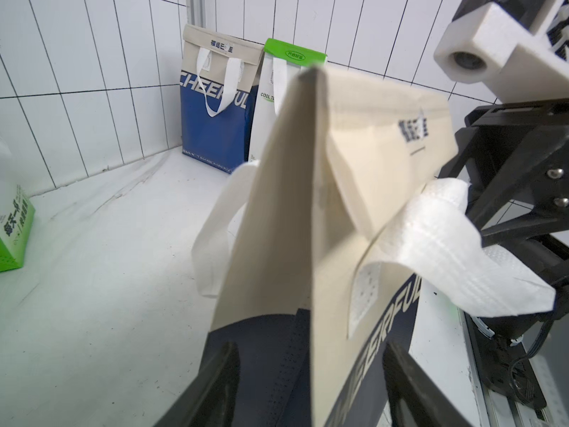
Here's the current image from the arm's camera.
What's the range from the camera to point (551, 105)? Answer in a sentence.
In camera coordinates, point (551, 105) has a depth of 13.6 cm.
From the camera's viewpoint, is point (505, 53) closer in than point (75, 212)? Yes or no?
Yes
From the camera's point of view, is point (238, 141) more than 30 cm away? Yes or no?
Yes
